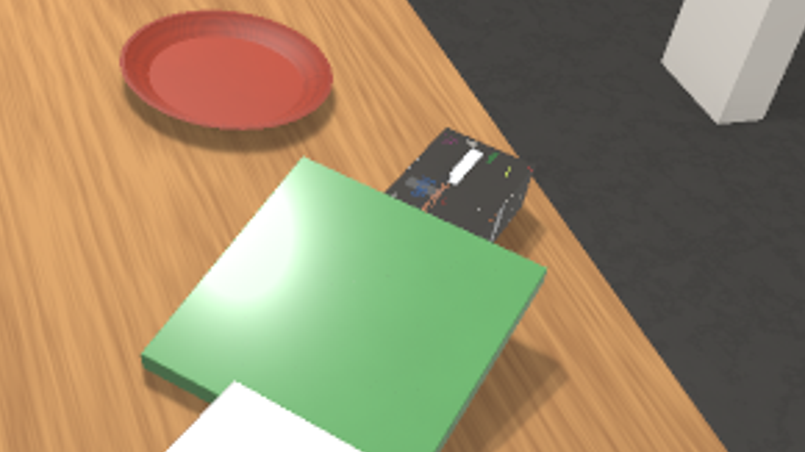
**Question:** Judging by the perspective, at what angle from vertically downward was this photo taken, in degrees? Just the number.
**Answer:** 51

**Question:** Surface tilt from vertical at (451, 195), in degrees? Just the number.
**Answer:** 90

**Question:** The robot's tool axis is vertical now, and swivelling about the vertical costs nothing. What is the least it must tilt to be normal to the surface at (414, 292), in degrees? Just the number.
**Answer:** 12

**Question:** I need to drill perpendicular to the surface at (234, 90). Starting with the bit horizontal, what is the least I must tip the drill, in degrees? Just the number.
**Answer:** 90

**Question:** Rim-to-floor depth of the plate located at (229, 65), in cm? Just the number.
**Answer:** 0.9

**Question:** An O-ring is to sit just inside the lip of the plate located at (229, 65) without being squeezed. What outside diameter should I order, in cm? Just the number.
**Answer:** 13.4

